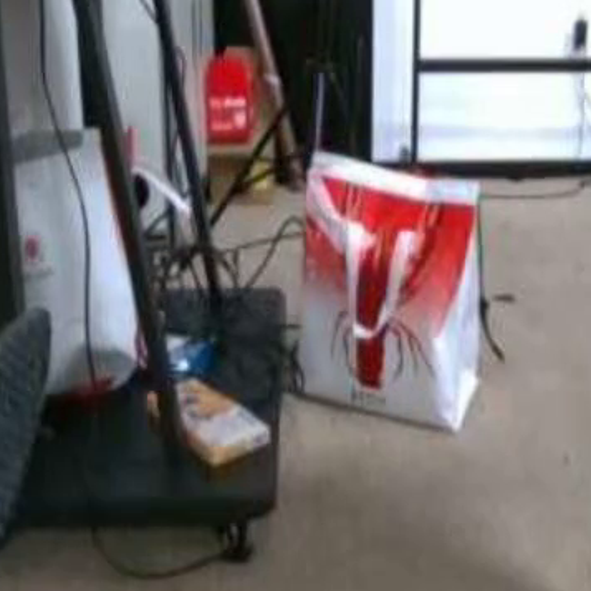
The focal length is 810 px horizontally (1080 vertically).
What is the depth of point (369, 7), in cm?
282.5
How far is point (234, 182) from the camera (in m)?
2.434
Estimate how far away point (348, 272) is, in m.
1.348
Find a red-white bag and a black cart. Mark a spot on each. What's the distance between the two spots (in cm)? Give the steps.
Red-white bag: pixel (389, 290), depth ~ 132.1 cm
Black cart: pixel (149, 447), depth ~ 112.7 cm
Offset in the image plane ~ 39.1 cm
Depth offset = 132.1 - 112.7 = 19.4 cm
Straight-line distance = sqrt(offset in the image plane**2 + depth offset**2) = sqrt(39.1**2 + 19.4**2) = 43.6 cm
